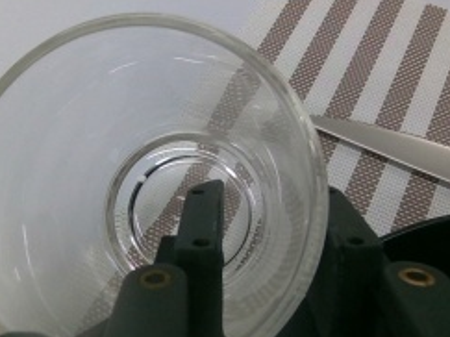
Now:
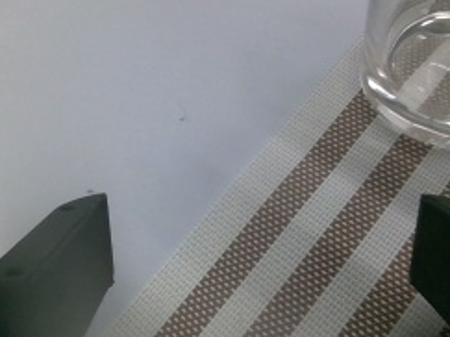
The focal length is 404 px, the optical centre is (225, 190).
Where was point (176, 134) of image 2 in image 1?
out of view
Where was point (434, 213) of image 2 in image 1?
on the gripper
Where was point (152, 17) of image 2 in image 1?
out of view
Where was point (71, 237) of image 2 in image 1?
on the gripper
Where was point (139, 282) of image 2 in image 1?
out of view
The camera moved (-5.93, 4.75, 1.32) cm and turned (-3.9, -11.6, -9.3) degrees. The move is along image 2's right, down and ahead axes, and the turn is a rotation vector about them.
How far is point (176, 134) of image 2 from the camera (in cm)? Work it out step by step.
In image 1: out of view, so can't triangulate
Estimated depth ~ 16.4 cm
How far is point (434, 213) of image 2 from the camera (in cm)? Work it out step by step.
In image 1: it moves with the camera, so can't triangulate
Estimated depth ~ 8.6 cm
